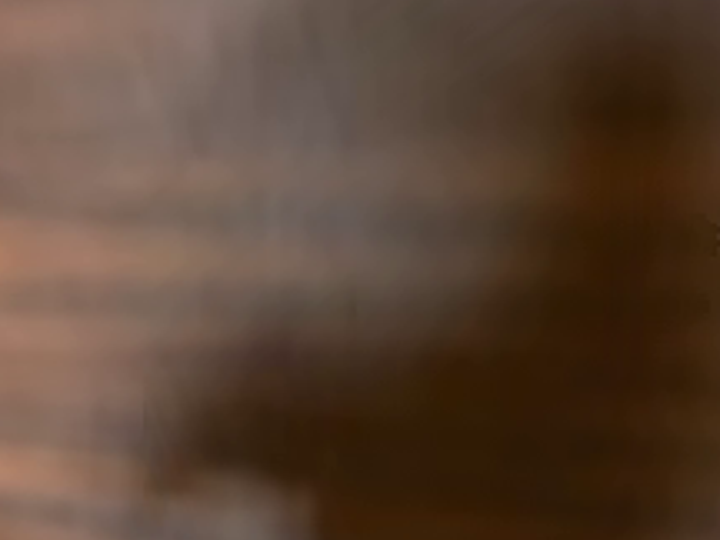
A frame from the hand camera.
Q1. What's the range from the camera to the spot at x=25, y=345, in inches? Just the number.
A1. 4.3

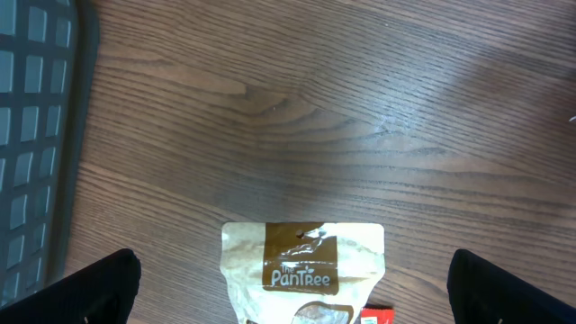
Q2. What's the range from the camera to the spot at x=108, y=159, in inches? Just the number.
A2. 11.6

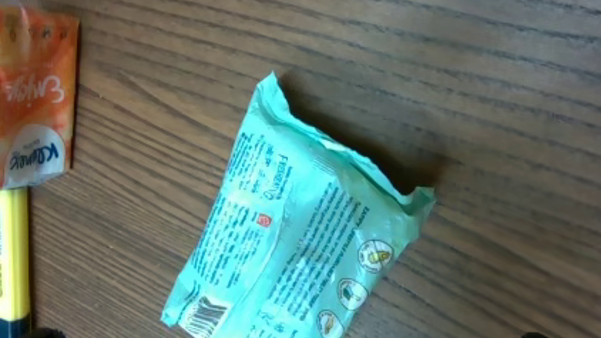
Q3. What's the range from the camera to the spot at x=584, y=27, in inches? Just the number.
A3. 6.1

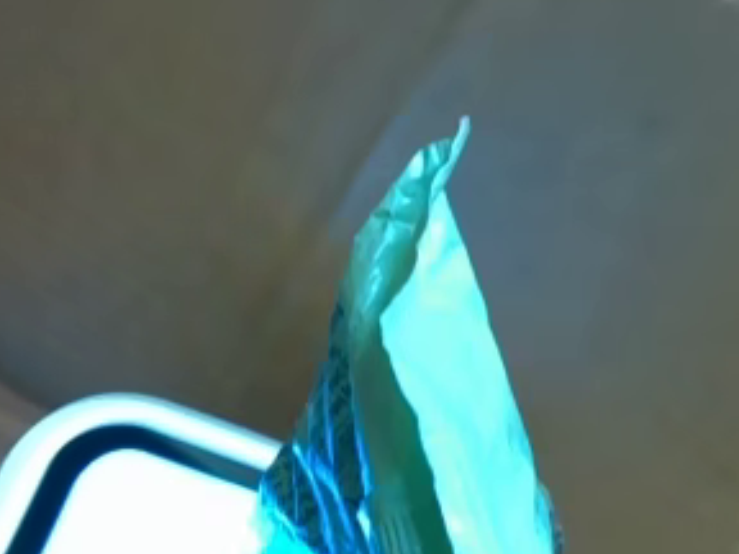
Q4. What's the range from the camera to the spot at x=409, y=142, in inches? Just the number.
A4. 8.0

